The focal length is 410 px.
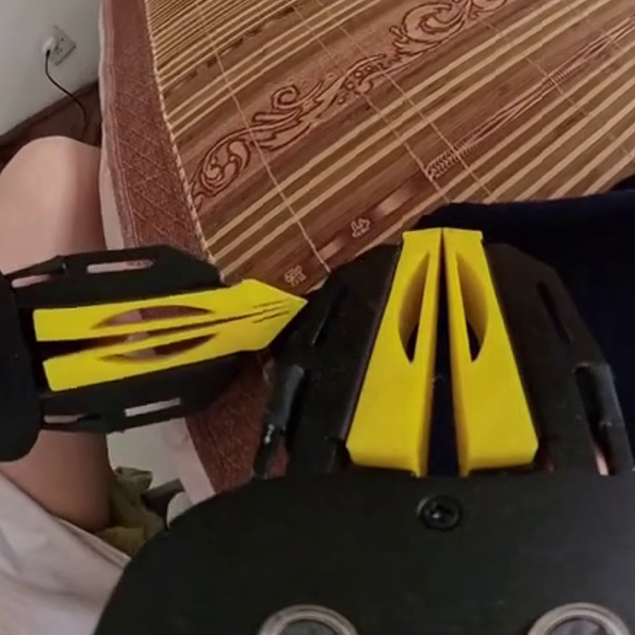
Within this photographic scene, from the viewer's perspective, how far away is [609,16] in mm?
191

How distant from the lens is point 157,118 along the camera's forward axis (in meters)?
0.346

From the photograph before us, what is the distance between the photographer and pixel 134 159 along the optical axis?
0.341 metres

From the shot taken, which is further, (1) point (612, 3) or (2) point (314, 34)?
(2) point (314, 34)

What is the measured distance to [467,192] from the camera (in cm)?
22.3

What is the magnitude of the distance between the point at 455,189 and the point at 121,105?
1.169 feet

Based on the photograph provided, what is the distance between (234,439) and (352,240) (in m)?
0.137

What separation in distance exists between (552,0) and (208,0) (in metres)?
0.379

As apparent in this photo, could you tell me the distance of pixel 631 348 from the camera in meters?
0.159

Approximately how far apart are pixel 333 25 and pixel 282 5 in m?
0.080

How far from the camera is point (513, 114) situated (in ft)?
0.705

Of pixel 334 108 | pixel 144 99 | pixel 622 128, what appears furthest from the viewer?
pixel 144 99

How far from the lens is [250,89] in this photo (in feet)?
1.029

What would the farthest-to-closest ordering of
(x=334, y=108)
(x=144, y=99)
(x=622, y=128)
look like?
(x=144, y=99) > (x=334, y=108) > (x=622, y=128)

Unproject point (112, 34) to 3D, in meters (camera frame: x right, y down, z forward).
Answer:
(-0.302, -0.333, 0.435)

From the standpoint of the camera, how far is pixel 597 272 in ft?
0.552

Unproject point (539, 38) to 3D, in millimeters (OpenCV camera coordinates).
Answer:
(155, -199, 214)

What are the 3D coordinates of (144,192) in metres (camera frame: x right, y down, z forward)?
(-0.148, -0.092, 0.325)

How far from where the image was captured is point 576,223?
0.560 feet

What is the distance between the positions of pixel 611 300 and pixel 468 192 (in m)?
0.105

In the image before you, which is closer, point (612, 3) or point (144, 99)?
point (612, 3)

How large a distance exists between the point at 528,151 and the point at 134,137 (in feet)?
1.125

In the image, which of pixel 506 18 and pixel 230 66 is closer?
pixel 506 18
